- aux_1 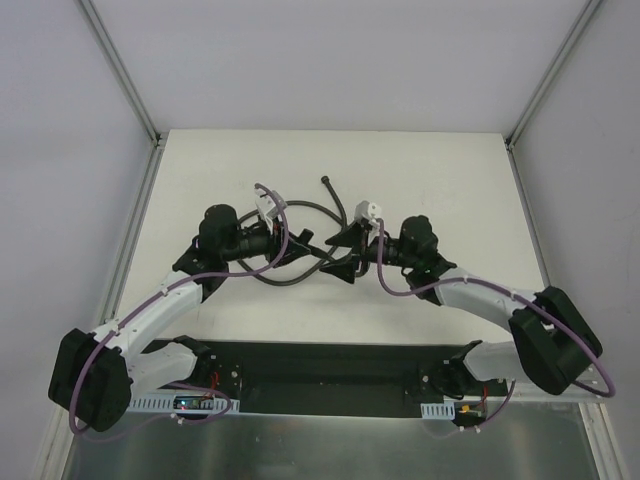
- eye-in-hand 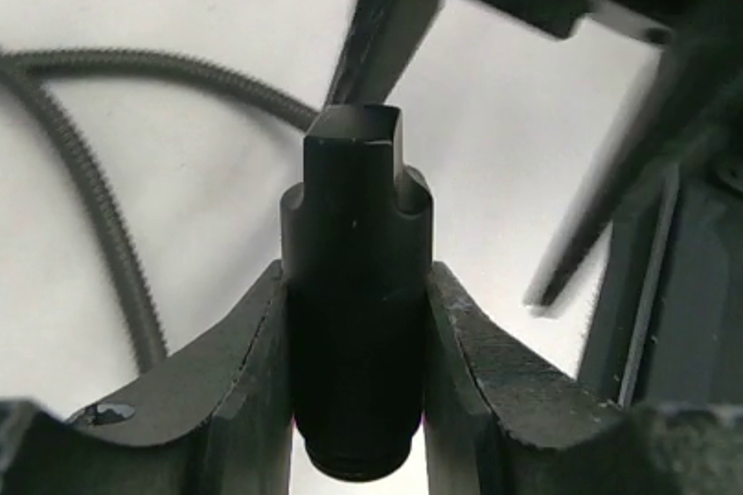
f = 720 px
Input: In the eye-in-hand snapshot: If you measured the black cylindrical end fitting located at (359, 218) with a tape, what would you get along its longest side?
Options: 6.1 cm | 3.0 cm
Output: 6.1 cm
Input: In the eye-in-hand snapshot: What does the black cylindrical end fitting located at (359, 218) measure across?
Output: 2.1 cm
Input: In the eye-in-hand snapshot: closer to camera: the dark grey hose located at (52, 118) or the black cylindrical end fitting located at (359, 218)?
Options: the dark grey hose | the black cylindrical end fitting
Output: the black cylindrical end fitting
